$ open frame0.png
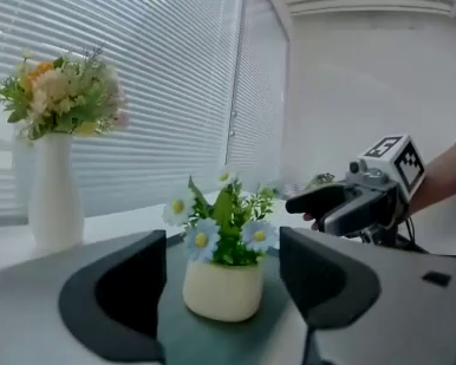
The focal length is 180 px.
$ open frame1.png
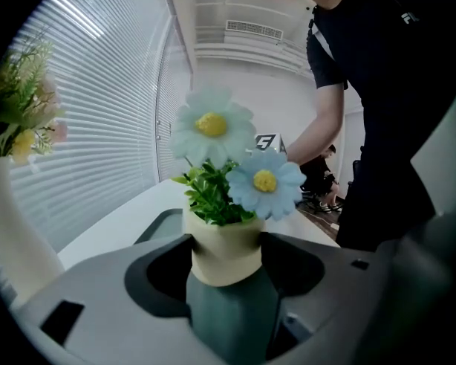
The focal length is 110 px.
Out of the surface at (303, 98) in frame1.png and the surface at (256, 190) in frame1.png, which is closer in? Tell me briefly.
the surface at (256, 190) in frame1.png
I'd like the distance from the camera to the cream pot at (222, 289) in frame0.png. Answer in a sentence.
That's 7.6 inches.
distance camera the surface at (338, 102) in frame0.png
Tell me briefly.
Somewhere near 60.4 inches.
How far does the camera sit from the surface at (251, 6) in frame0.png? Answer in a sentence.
It's roughly 31.2 inches from the lens.
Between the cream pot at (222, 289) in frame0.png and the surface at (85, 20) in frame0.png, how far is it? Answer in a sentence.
I'd say 24.0 inches.
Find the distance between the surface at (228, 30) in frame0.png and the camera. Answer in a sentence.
The surface at (228, 30) in frame0.png sits about 27.5 inches away.
